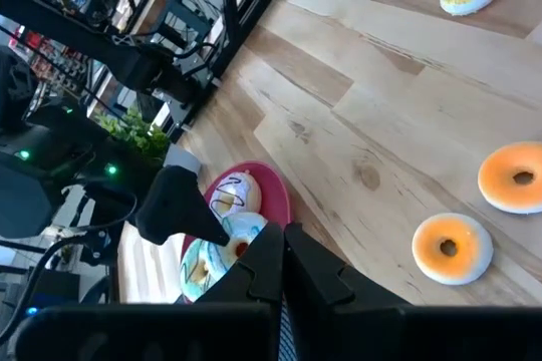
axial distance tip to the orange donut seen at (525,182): 10.3 centimeters
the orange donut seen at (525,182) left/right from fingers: right by 16.6 centimeters
